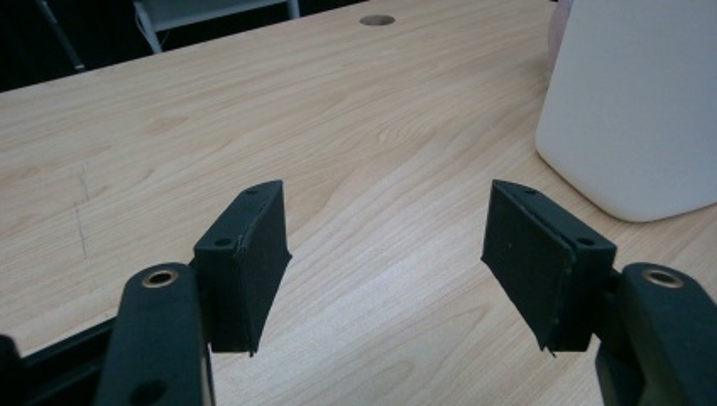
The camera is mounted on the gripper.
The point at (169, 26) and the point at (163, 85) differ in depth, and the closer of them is the point at (163, 85).
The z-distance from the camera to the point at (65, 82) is 405 millimeters.
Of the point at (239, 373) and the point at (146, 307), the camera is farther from the point at (239, 373).
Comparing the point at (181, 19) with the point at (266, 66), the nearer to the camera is the point at (266, 66).
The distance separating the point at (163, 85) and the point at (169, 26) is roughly 1747 millimeters.
